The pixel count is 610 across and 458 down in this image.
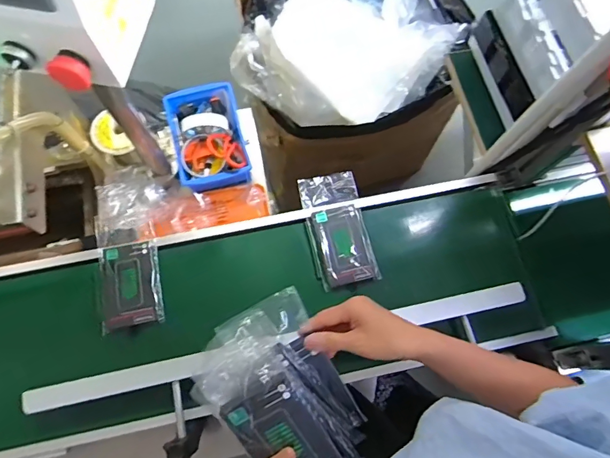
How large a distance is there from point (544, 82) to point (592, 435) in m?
0.578

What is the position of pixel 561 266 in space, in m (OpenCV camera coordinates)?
(0.475, 0.069, 0.790)

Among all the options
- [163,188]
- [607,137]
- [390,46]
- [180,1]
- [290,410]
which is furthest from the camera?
[180,1]

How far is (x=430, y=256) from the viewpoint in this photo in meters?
1.031

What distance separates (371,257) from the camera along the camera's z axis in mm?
710

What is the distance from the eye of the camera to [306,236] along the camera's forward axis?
2.382 ft

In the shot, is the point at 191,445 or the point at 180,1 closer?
the point at 191,445

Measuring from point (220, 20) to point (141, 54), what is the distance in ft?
1.340

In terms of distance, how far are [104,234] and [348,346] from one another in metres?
0.472

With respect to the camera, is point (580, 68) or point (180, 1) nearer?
point (580, 68)

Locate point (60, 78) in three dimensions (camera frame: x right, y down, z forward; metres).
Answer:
(-0.241, -0.148, 0.420)

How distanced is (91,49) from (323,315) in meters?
0.359

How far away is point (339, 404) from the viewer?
49.9cm

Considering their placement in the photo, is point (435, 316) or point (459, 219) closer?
point (435, 316)

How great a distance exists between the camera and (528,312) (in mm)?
722

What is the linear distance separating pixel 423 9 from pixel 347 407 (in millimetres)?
1109

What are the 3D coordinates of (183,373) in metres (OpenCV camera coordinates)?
(-0.175, 0.208, 0.613)

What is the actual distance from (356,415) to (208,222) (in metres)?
0.448

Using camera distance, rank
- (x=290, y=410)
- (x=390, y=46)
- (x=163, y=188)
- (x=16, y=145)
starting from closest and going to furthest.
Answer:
(x=290, y=410) → (x=16, y=145) → (x=163, y=188) → (x=390, y=46)

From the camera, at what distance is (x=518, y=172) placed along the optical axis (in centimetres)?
82.0

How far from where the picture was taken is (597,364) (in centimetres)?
69.1

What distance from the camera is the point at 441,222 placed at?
94.1 centimetres

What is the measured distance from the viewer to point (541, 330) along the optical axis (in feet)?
2.283
